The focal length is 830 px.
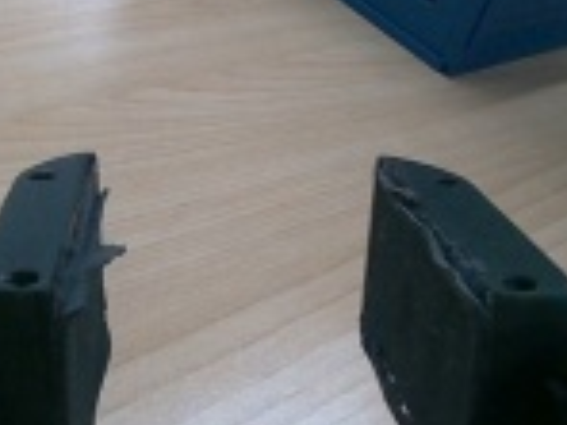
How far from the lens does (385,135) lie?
33.5 centimetres

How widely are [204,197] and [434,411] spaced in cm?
19.0

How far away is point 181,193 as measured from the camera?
27.3cm

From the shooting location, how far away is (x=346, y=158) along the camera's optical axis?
31.5 cm

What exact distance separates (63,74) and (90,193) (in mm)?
220

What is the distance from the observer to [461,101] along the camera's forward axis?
372mm

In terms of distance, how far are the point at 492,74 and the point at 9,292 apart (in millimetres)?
355

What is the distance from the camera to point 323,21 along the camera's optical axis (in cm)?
39.6

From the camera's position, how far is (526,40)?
41.4 cm

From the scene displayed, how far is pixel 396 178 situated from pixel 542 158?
26.6cm

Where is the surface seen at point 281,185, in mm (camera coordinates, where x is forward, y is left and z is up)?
(291, 2, 9)

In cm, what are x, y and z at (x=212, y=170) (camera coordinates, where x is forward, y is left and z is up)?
(28.7, 2.5, 1.4)

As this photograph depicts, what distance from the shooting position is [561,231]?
31.8cm

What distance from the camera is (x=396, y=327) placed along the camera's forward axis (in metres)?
0.10

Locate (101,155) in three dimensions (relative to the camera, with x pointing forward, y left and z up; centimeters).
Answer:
(27.7, 6.2, 1.9)

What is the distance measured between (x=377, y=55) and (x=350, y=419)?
0.21 metres

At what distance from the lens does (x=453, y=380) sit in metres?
0.09

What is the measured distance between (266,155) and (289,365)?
9.6 cm
